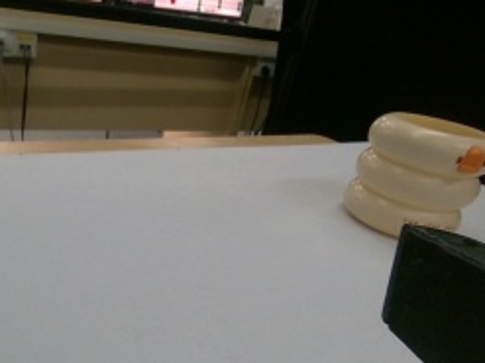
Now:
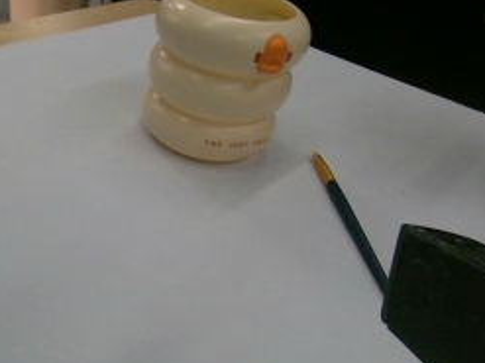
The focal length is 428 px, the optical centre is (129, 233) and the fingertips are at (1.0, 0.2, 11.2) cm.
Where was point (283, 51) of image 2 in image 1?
[481, 158]
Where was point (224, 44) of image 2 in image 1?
[430, 148]
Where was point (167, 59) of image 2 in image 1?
[374, 159]
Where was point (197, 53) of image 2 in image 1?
[404, 153]
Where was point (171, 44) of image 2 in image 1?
[381, 147]
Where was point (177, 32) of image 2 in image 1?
[388, 139]
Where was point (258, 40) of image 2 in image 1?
[459, 148]
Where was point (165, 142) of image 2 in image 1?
[363, 219]
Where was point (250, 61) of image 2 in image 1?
[452, 162]
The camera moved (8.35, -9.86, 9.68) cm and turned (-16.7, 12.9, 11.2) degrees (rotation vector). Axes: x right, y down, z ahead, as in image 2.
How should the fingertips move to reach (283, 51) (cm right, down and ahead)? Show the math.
Match in image 1: (481, 158)
Lens distortion: small
Corrected for the turn = (481, 158) rotated by (16.7, -12.9, -11.2) degrees = (340, -18)
Disparity in y = -18 - 51 = -69 px
Pixels from centre = -18 - 233 = -251 px
Depth = (focal length * move down - pixels from centre * move ahead) / disparity = (428 * (-9.86) - (-251) * 9.68) / (-69) = (-4220.08 - (-2429.68)) / (-69) = -1790.4 / (-69) = 25.9 cm
Right of the camera = (x - centre x) * depth / focal length = (283 - 129) * 25.9 / 428 = 9.3 cm
Down from the camera = (y - centre y) * depth / focal length = (51 - 233) * 25.9 / 428 = -11.0 cm
From the fingertips = (right, down, depth) - fingertips = (9.3, -11.0, 25.9) - (1.0, 0.2, 11.2) = (8.3, -11.2, 14.7) cm
Would the fingertips close on that exact spot? no
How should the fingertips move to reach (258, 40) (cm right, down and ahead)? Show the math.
Match in image 1: (459, 148)
Lens distortion: small
Corrected for the turn = (459, 148) rotated by (16.7, -12.9, -11.2) degrees = (322, -27)
Disparity in y = -27 - 40 = -67 px
Pixels from centre = -27 - 233 = -260 px
Depth = (focal length * move down - pixels from centre * move ahead) / disparity = (428 * (-9.86) - (-260) * 9.68) / (-67) = (-4220.08 - (-2516.8)) / (-67) = -1703.28 / (-67) = 25.4 cm
Right of the camera ~ 7.7 cm
Down from the camera ~ -11.6 cm
From the fingertips = (right, down, depth) - fingertips = (7.7, -11.6, 25.4) - (1.0, 0.2, 11.2) = (6.7, -11.8, 14.2) cm
Would the fingertips close on that exact spot? no
